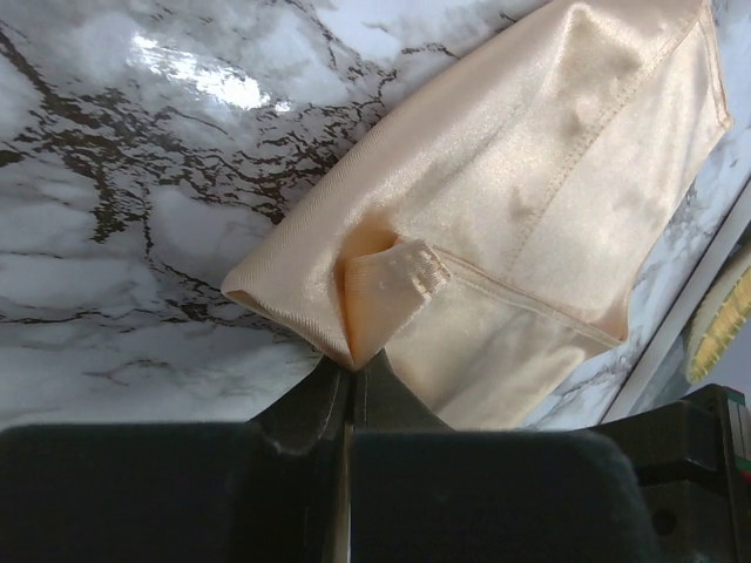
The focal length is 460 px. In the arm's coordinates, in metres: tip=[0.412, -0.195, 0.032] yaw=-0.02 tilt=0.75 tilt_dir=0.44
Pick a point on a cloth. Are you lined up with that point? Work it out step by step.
Cloth: pixel (376, 293)
Where the gripper would land if it went straight down: (335, 325)
Error right in the image ≈ 0.000 m
Error up in the image ≈ 0.024 m
Image right, in the arm's axes = (cos(yaw), sin(yaw)) = (cos(-0.02), sin(-0.02)) = (1.000, -0.020)
Image up, in the arm's axes = (-sin(yaw), cos(yaw)) = (0.020, 1.000)
Move = error right × image right + error up × image up = 0.000 × (1.000, -0.020) + 0.024 × (0.020, 1.000) = (0.000, 0.024) m
New position = tip + move = (0.412, -0.195) + (0.000, 0.024) = (0.412, -0.171) m
Distance to move = √(0.000² + 0.024²) = 0.024 m
Lined up (within 0.02 m)? 0.024 ≥ 0.02, so no
